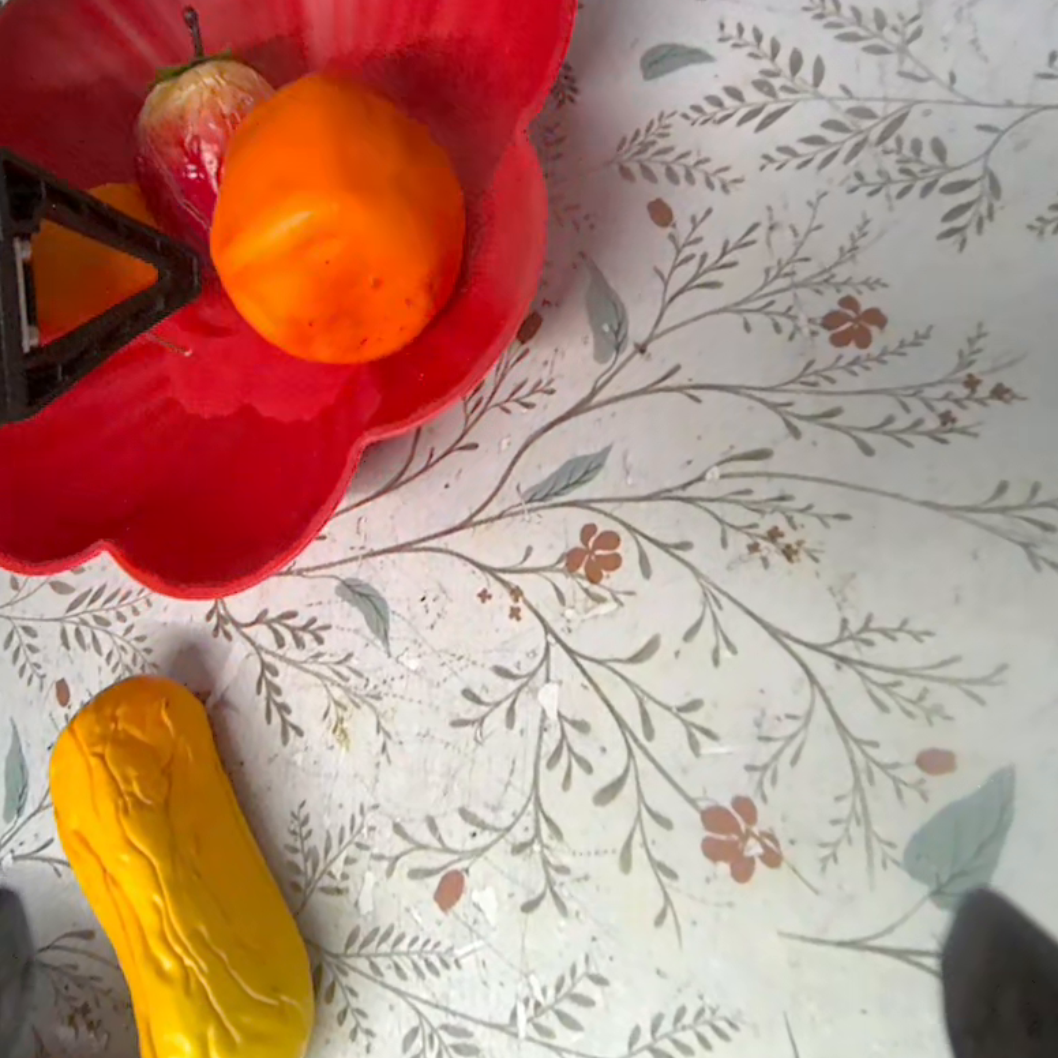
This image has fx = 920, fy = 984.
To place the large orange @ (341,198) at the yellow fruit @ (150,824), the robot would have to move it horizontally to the left in the image.
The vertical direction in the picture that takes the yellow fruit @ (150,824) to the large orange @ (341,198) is up.
